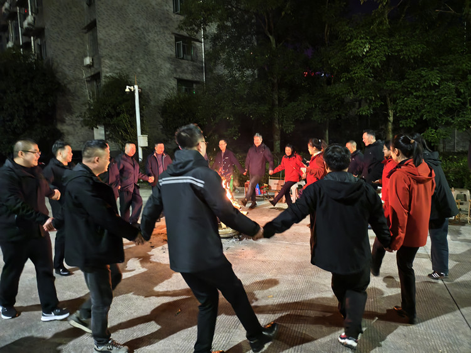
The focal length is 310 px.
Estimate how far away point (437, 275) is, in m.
3.57
